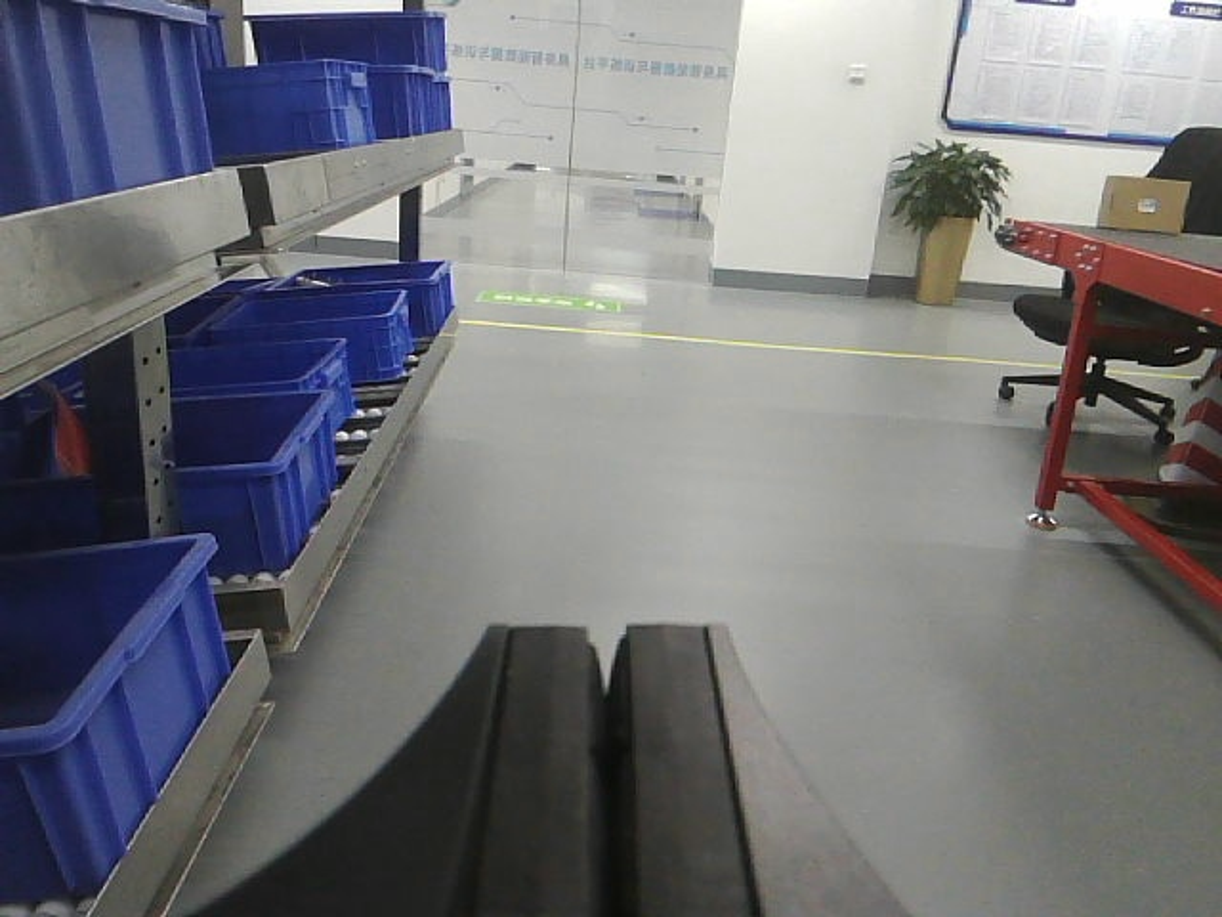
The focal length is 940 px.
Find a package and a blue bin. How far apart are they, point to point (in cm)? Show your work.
Package: pixel (1135, 201), depth ≈ 283.9 cm
Blue bin: pixel (111, 650), depth ≈ 79.8 cm
Difference in the image plane ≈ 220.2 cm
Depth difference = 283.9 - 79.8 = 204.1 cm
Total distance = √(difference in the image plane² + depth difference²) = √(220.2² + 204.1²) = 300.2 cm
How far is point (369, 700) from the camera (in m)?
1.678
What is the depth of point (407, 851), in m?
0.076
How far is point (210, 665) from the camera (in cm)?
100.7
